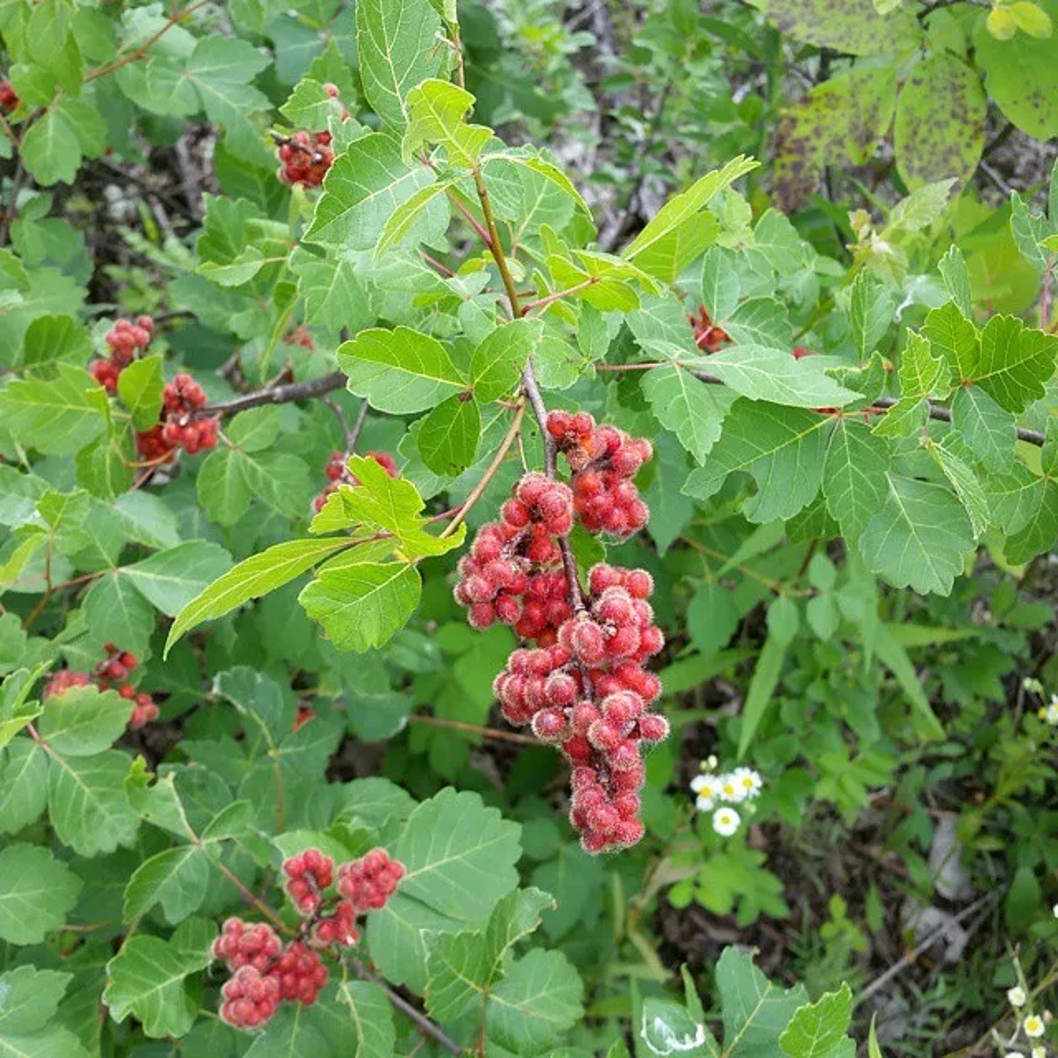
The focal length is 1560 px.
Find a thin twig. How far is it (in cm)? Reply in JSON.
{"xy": [488, 470], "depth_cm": 31.3}
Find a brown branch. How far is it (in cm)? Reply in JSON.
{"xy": [873, 407], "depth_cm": 34.2}
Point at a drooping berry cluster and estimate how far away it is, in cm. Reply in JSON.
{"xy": [577, 624], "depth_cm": 27.7}
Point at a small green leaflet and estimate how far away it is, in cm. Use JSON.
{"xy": [252, 581], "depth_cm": 28.0}
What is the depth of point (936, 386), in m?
0.315
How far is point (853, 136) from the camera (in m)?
0.486
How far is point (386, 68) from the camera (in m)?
0.302
